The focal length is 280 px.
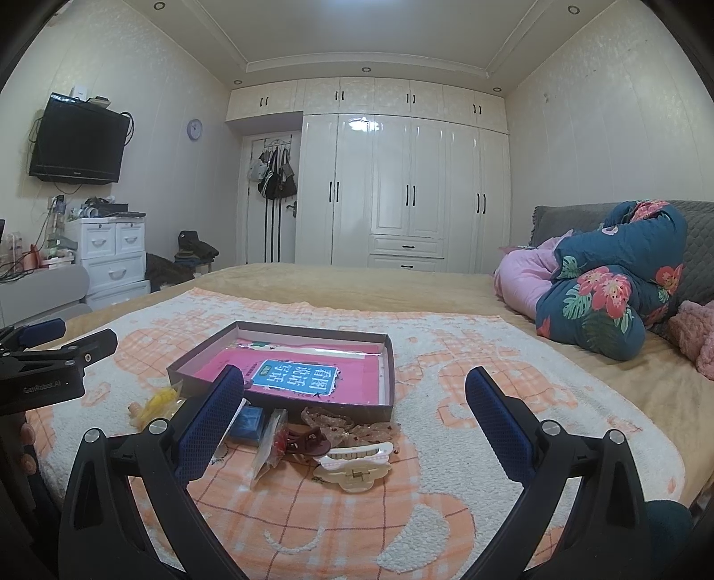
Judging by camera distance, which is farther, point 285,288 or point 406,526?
point 285,288

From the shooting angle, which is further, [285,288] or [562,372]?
[285,288]

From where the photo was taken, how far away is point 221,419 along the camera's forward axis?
0.081m

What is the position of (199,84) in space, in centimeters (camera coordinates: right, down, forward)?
(-157.7, -212.1, 183.3)

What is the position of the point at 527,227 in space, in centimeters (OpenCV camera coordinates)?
(170.8, -64.8, 226.0)

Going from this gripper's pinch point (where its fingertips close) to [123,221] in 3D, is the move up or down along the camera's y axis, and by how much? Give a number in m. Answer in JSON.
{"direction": "up", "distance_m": 0.467}

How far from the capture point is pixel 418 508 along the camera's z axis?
0.168 meters

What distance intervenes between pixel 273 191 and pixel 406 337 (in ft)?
10.195

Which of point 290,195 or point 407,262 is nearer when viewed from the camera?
point 407,262

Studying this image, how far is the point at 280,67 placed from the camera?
2126 millimetres

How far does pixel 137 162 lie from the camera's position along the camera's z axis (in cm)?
142.3

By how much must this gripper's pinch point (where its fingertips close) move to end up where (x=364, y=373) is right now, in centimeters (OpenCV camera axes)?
(1.5, 8.8, 28.6)

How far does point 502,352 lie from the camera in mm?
484

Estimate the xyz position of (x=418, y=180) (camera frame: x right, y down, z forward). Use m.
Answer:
(0.664, -1.170, 2.607)

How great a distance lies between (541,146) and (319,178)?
2.260 m

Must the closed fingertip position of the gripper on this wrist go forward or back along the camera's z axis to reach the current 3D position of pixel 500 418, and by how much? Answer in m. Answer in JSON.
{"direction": "back", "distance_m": 0.055}

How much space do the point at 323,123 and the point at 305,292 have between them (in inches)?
95.03

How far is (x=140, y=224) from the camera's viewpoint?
1320 millimetres

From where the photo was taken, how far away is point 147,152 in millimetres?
1512

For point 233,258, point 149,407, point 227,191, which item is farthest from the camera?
point 233,258

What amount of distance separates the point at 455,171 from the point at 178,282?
8.999ft

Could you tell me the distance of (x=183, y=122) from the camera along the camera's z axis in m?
1.832

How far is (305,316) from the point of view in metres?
0.673

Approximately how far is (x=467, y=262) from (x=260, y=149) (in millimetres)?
2918

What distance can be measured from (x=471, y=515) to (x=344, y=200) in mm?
2794

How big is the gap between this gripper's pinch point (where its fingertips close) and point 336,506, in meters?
0.141

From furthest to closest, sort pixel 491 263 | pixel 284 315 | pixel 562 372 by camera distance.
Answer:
1. pixel 491 263
2. pixel 284 315
3. pixel 562 372
